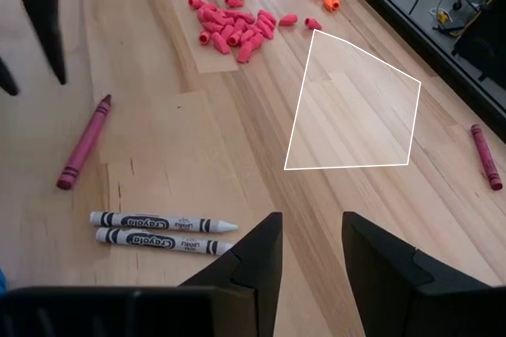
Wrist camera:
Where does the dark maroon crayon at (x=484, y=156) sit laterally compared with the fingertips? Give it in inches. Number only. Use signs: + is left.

-7.4

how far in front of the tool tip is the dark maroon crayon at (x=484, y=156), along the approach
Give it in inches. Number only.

7.6

